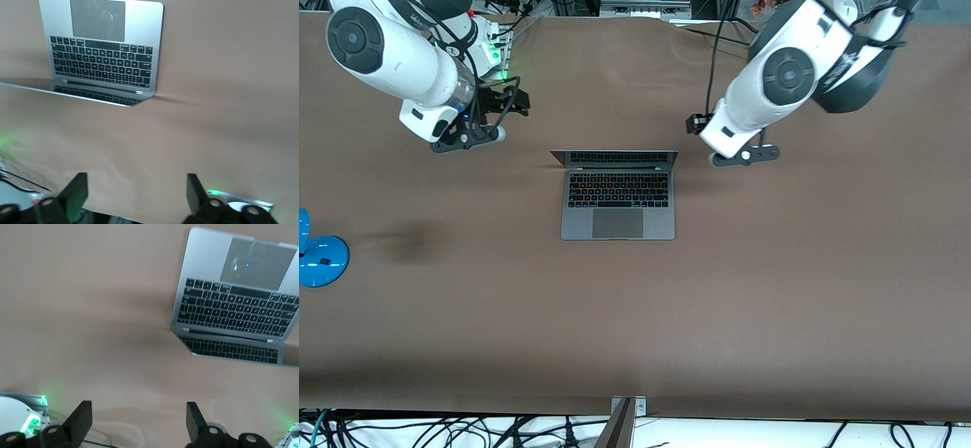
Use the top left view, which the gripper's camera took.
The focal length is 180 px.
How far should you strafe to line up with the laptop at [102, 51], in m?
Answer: Left by 0.107 m.
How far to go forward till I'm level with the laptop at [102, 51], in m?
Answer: ~0.312 m.
